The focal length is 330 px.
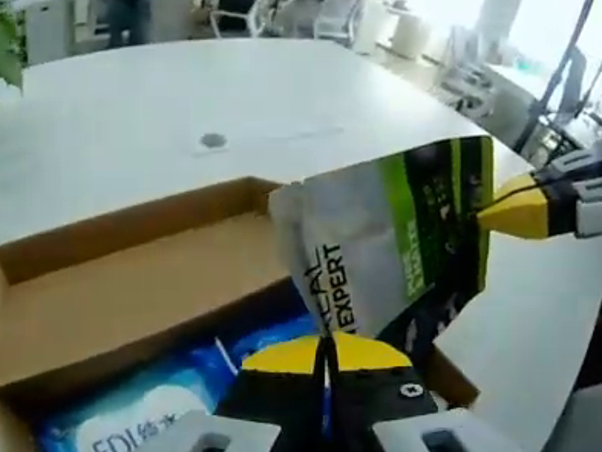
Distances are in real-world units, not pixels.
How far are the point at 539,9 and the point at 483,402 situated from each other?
5.076m

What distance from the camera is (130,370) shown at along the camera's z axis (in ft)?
0.589

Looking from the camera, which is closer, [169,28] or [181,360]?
[181,360]

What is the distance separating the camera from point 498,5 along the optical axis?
3226 millimetres

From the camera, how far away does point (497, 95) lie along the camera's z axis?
210.8cm

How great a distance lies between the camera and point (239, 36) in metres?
2.122

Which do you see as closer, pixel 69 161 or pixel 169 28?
pixel 69 161

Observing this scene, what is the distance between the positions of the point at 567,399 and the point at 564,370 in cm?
4.3

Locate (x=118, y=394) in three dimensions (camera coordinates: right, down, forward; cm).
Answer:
(-12.6, 11.8, 17.4)

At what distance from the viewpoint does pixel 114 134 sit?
0.448m

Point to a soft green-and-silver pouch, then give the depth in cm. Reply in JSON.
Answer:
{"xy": [385, 233], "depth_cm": 14.4}

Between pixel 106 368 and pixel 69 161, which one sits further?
pixel 69 161

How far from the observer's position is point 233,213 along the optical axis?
0.353 meters

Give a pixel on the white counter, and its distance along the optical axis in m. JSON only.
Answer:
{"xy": [163, 117], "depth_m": 0.505}

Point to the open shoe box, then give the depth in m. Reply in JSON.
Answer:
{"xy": [117, 301], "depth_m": 0.230}

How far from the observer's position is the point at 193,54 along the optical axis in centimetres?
75.8

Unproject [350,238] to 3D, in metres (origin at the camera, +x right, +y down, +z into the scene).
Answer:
(0.020, 0.005, 0.131)

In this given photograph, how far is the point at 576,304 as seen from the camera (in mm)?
357

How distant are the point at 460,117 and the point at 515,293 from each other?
23.65 inches

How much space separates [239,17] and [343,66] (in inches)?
66.71
